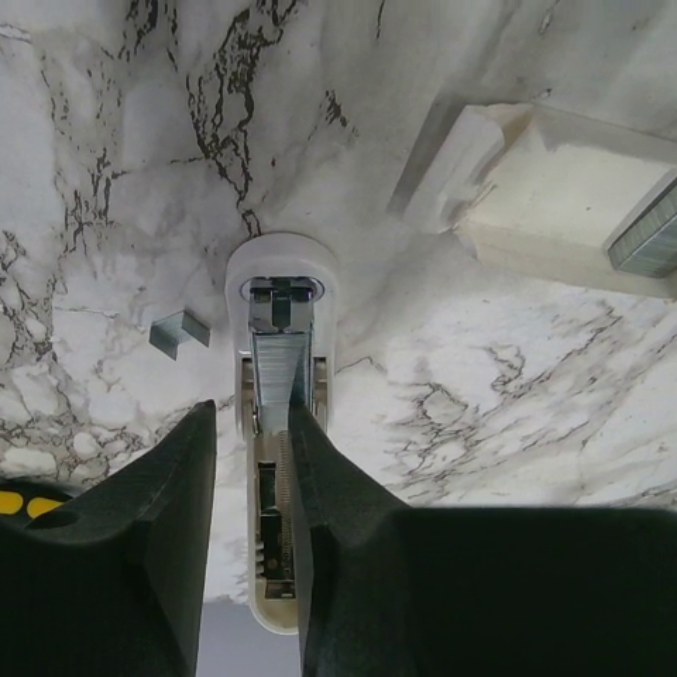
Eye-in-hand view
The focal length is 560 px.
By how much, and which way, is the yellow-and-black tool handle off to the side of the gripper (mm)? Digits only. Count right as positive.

-107

